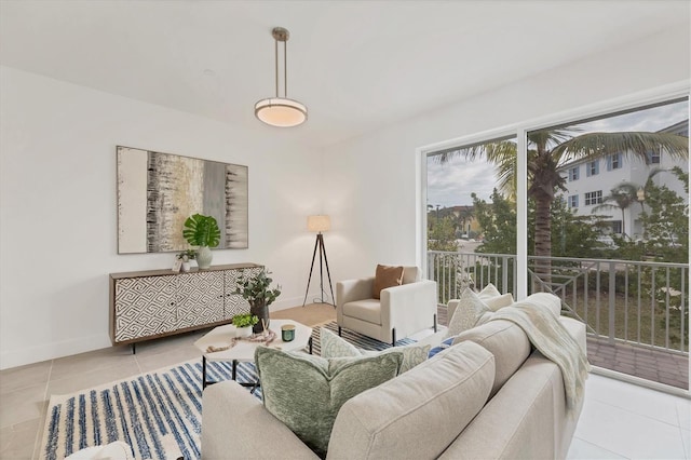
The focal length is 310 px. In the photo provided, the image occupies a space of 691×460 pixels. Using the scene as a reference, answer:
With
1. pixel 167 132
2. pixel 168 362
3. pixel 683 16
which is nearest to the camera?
pixel 683 16

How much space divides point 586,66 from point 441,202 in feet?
5.84

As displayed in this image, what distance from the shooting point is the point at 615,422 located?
193cm

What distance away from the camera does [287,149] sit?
466 centimetres

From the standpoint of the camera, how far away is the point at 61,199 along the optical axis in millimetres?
2904

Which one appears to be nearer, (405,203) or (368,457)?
(368,457)

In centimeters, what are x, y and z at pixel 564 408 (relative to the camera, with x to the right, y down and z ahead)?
(91, 74, 129)

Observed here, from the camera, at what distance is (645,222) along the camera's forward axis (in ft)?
7.92

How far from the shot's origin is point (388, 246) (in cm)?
411

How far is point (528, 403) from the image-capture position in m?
0.97

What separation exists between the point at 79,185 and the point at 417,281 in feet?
11.5

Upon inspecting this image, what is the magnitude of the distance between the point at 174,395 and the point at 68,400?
2.31 feet

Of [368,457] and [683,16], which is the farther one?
[683,16]

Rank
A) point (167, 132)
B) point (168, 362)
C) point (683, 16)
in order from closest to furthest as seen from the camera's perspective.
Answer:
point (683, 16), point (168, 362), point (167, 132)

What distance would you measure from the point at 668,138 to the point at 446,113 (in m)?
1.84

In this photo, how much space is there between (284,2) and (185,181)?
240 cm

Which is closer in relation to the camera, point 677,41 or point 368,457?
point 368,457

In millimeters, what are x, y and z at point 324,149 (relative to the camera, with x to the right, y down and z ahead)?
(-346, -1321, 5086)

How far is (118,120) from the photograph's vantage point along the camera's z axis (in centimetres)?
321

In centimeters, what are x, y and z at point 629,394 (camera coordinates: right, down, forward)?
(206, 119, 225)

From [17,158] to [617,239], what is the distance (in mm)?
5153

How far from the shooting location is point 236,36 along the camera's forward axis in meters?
2.27

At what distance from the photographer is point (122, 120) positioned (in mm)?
3230
